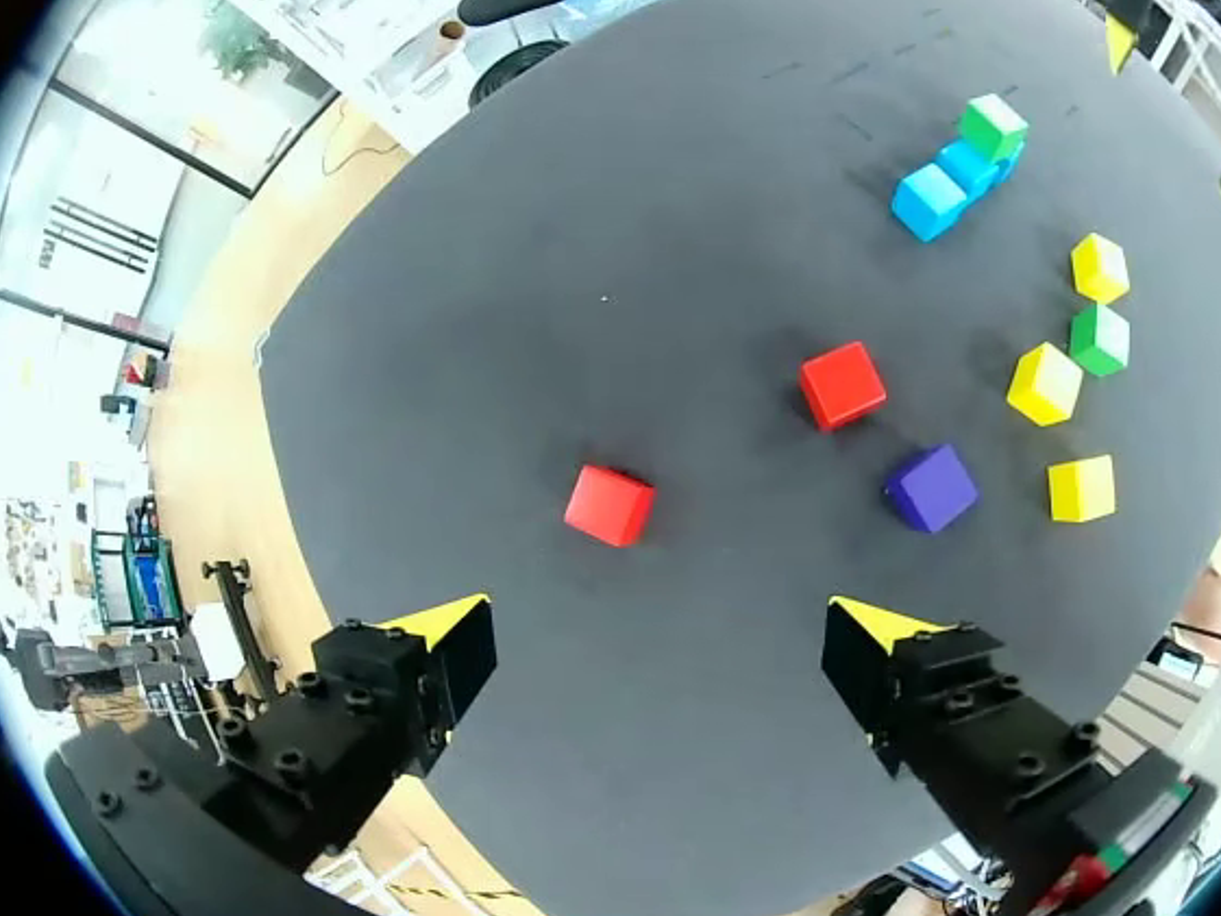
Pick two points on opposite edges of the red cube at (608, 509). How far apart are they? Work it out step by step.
Physical size ≈ 3.3 cm
Endpoints: (597, 538), (622, 473)
Size in pixels = √((622 − 597)² + (538 − 473)²) = 70 px
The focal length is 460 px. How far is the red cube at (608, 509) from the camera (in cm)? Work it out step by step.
Distance from the camera = focal length × physical size ÷ size in pixels = 460 × 3.3 ÷ 70 = 21.7 cm
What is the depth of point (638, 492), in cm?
20.8
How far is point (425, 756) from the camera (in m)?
0.065
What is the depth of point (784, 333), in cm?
23.0
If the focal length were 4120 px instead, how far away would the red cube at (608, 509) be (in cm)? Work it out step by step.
Distance from the camera = focal length × physical size ÷ size in pixels = 4120 × 3.3 ÷ 70 = 194.2 cm
